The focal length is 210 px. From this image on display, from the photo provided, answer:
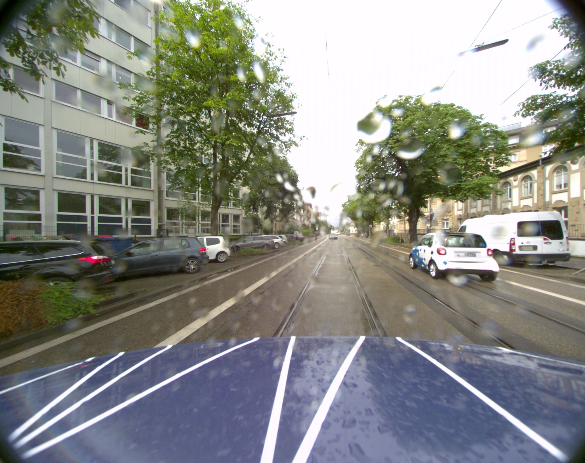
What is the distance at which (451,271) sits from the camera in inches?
227

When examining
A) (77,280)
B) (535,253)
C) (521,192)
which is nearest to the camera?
(77,280)

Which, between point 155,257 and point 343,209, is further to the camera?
point 343,209

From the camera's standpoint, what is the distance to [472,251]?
540 cm

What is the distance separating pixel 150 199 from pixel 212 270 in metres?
11.0

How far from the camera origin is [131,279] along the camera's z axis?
7050mm

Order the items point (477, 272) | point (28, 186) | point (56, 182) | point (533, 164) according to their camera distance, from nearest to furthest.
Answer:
point (477, 272), point (28, 186), point (56, 182), point (533, 164)

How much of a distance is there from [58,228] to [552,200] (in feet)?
124

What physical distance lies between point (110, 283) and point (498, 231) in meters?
15.3

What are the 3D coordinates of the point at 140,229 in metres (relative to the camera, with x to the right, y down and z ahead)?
(-11.78, -0.31, 15.79)

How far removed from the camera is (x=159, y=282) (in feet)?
24.1

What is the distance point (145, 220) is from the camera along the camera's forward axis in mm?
16049

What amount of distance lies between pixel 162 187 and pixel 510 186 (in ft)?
122

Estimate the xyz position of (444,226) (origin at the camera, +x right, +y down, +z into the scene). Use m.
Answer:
(30.78, -1.55, 41.85)

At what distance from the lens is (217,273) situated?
28.5 ft

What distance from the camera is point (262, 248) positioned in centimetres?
1762

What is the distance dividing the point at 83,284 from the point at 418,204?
2536 cm

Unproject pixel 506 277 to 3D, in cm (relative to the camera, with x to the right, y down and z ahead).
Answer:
(526, 108, 508)

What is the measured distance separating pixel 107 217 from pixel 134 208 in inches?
204

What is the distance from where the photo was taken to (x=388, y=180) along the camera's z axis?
24.6 m

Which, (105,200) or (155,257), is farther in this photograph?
(105,200)

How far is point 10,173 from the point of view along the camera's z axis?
437 inches
